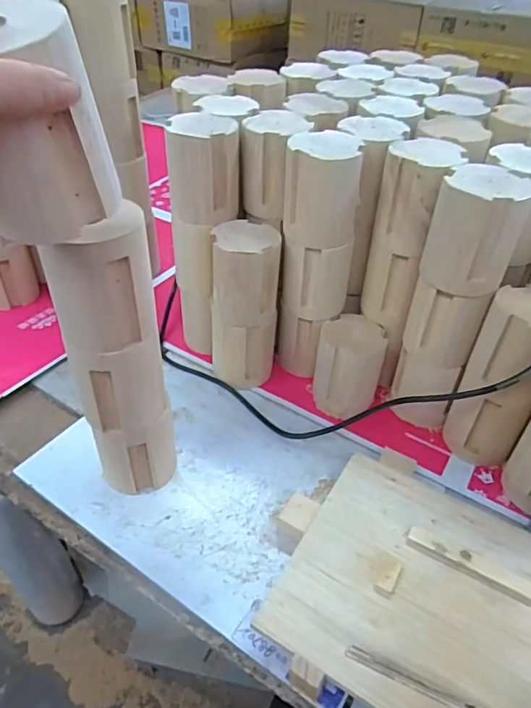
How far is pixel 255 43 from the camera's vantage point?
96.06 inches

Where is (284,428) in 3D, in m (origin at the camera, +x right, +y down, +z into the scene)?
(0.023, 0.091, 0.615)

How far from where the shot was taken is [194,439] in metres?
0.599

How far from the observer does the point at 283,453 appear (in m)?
0.589

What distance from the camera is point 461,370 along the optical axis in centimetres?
56.3

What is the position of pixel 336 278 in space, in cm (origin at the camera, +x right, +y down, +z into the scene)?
(8.5, -9.0, 60.1)

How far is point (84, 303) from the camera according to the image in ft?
1.256

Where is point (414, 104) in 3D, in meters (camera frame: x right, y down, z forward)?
(0.181, -0.304, 0.617)

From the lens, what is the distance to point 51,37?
0.232 metres

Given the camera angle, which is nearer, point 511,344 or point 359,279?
point 511,344

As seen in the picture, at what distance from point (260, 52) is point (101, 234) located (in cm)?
255.1

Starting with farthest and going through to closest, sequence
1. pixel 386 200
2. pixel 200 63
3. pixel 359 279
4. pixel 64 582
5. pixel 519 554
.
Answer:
pixel 200 63 → pixel 64 582 → pixel 359 279 → pixel 386 200 → pixel 519 554

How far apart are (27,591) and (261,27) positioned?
2491mm

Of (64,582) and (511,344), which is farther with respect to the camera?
(64,582)

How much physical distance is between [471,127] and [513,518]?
427 millimetres

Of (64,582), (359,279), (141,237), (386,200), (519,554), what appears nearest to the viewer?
(141,237)

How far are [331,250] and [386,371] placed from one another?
0.609 ft

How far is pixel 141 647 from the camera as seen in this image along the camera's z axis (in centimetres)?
97.3

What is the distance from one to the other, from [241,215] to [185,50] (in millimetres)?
2361

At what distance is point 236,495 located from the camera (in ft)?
1.778

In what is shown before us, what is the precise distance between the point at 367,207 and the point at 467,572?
390mm

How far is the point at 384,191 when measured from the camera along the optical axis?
52.7 cm

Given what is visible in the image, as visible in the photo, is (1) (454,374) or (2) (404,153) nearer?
(2) (404,153)
